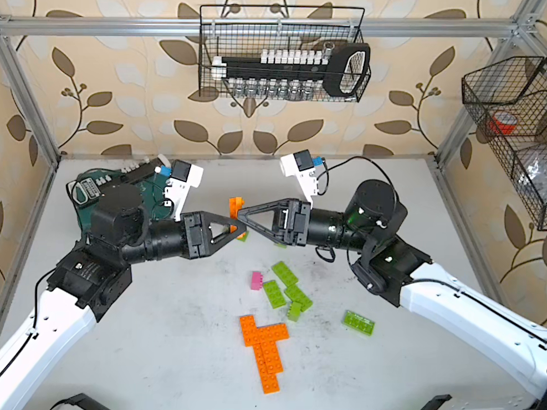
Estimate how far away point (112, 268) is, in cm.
52.4
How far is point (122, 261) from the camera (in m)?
0.539
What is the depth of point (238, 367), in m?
0.851
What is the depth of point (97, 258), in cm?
55.7
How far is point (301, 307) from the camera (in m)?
0.909
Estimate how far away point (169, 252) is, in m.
0.583
